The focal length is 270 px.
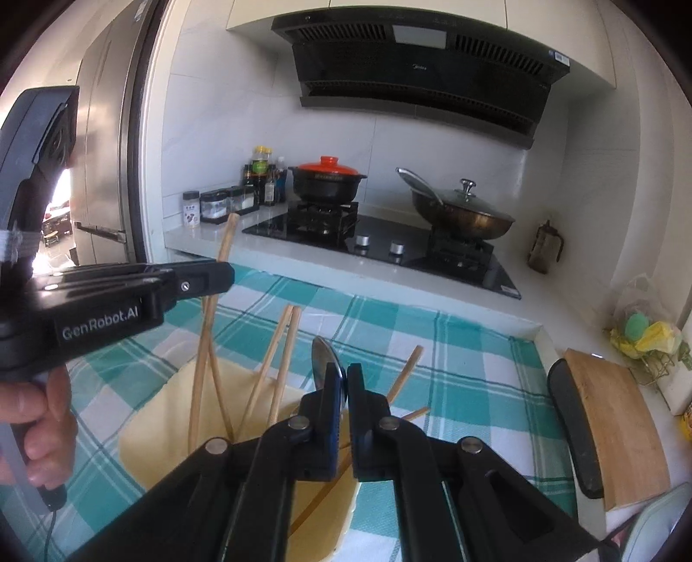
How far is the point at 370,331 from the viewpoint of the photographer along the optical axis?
47.2 cm

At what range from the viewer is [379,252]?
651 millimetres

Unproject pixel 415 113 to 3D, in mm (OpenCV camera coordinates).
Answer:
(257, -651, 740)

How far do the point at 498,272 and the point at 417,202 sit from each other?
30.4cm

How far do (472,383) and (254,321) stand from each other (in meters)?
0.385

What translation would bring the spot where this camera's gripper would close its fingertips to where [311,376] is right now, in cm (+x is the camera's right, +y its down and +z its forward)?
(-4.4, 7.2, 23.3)

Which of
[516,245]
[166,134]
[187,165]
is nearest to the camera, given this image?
[166,134]

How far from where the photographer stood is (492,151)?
2.565 ft

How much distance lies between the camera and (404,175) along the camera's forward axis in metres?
0.450

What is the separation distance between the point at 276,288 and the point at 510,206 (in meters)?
0.918

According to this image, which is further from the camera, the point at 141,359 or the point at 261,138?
the point at 261,138

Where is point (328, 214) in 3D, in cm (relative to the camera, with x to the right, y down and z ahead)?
(-3.9, -25.3, 76.3)

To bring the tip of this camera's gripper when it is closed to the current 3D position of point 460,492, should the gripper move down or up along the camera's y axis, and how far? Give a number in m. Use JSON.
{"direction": "down", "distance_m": 0.018}

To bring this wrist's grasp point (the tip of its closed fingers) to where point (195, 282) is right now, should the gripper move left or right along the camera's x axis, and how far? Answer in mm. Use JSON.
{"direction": "left", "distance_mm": 81}

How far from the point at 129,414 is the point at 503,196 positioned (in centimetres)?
122.1

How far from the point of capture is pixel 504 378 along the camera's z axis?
387mm

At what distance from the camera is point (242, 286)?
55.2 centimetres

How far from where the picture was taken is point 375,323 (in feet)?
1.615

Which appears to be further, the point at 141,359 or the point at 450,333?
the point at 450,333

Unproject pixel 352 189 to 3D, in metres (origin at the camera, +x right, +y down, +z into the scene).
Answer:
(0.031, -0.335, 0.761)

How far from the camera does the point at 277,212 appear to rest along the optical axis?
0.932 meters

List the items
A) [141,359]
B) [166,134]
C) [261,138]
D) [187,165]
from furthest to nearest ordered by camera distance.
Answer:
[261,138], [187,165], [166,134], [141,359]

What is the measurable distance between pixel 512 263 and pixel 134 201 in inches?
48.86

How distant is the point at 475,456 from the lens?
0.200 ft

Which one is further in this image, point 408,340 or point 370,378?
point 408,340

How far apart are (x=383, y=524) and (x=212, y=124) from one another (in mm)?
1072

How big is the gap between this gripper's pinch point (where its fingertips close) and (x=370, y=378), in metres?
0.258
